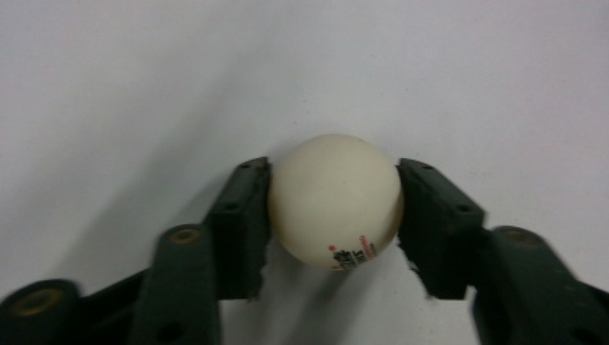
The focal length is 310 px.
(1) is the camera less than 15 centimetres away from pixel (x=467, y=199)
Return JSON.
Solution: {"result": true}
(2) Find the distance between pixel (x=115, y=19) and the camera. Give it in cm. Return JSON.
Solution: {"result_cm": 11.7}
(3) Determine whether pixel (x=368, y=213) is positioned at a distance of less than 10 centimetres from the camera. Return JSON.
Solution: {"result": true}
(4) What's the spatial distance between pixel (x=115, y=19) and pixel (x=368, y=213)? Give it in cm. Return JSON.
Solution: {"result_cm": 11.8}
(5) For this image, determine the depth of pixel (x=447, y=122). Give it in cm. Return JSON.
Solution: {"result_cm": 12.5}
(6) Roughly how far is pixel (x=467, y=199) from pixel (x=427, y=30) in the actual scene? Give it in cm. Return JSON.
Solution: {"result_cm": 8.8}
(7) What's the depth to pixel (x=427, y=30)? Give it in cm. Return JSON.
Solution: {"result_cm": 13.0}
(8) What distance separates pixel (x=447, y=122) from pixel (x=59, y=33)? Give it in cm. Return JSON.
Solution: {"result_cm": 15.1}
